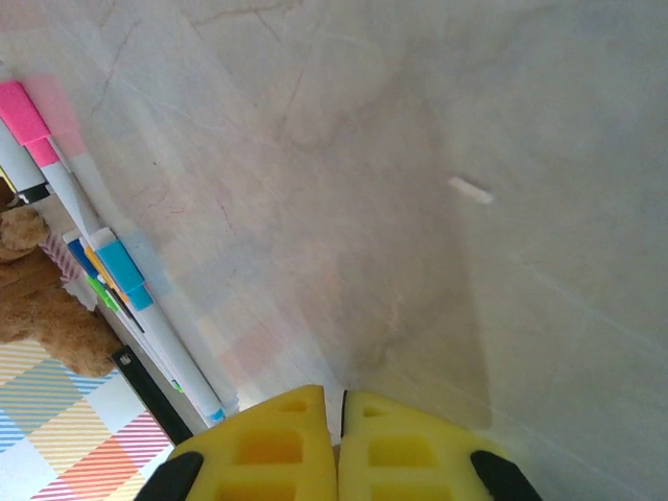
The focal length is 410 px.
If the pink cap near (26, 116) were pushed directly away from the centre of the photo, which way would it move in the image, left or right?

left

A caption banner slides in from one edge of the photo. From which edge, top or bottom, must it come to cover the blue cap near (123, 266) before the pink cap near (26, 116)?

bottom

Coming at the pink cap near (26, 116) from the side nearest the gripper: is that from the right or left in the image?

right

